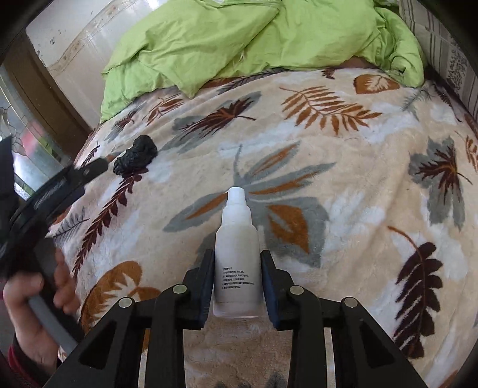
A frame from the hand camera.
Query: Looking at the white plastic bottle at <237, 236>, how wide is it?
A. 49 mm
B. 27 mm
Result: B
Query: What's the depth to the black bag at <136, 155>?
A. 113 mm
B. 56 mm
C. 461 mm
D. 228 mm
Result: D
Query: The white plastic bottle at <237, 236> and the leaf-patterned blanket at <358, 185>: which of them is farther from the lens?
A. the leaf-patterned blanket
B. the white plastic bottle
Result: A
